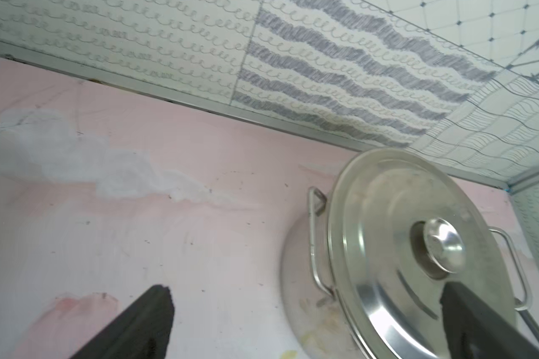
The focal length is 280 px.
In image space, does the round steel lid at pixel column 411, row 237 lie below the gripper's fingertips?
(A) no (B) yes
A
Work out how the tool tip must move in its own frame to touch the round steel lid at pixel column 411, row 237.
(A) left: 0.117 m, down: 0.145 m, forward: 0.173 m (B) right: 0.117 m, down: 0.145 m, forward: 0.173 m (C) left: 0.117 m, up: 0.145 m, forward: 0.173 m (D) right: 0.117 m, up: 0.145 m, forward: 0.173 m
B
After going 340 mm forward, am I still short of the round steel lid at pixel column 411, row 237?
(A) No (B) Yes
A
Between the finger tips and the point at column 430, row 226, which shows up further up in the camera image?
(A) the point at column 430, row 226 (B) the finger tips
A
